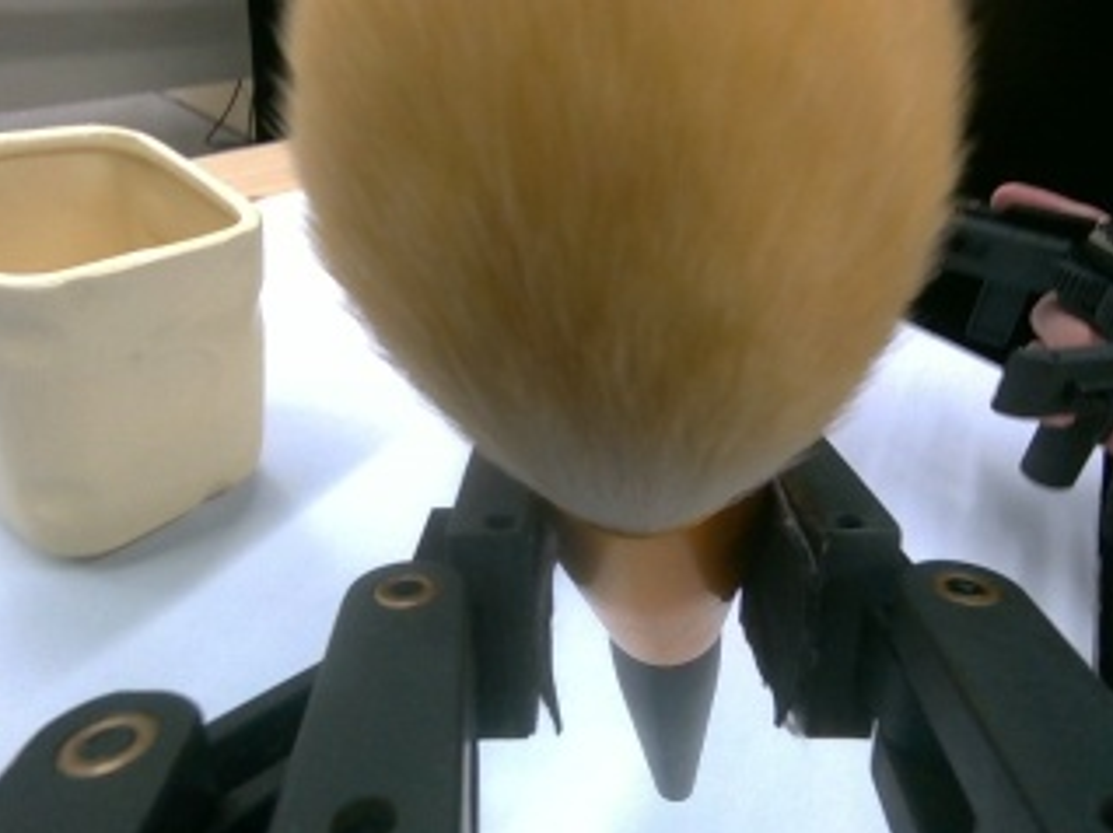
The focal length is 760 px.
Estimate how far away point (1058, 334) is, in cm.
30.4
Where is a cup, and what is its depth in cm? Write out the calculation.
Location: (61, 243)
Edge pixels: (27, 129), (164, 519)
Apparent size = sqrt((164 - 27)^2 + (519 - 129)^2) = 413 px
Physical size ≈ 12.8 cm
Distance from the camera = focal length * physical size / apparent size = 760 * 12.8 / 413 = 23.6 cm
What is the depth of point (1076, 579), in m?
0.37
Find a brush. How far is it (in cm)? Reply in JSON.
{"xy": [628, 183], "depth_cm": 4.6}
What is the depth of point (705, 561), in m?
0.09
